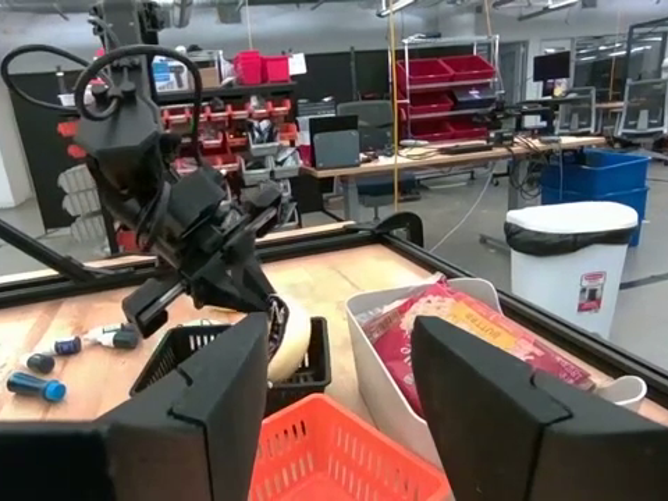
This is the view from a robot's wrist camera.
<question>Measure the sideways offset of the blue cap at (56, 390) from the jaws. Roughly is fine.</question>
<answer>The arm's lateral step to align the jaws with the blue cap at (56, 390) is 234 mm left.</answer>
<question>What distance along the pointing axis separates the jaws from the blue cap at (56, 390)? Roughly is fine.</question>
<answer>Moving straight along its axis, the tool tip reaches the level of the blue cap at (56, 390) after 250 mm.</answer>
<question>How far ahead along the tool axis is the orange basket at (324, 459) from the TCP? Roughly is fine.</question>
<answer>The fingertips would come level with the orange basket at (324, 459) after a forward move of 135 mm.</answer>
<question>vertical offset of the blue cap at (56, 390) from the tool axis in the end effector's frame? Roughly is fine.</question>
<answer>To bring the jaws onto the blue cap at (56, 390) vertically in the wrist view, the gripper should travel 209 mm down.</answer>
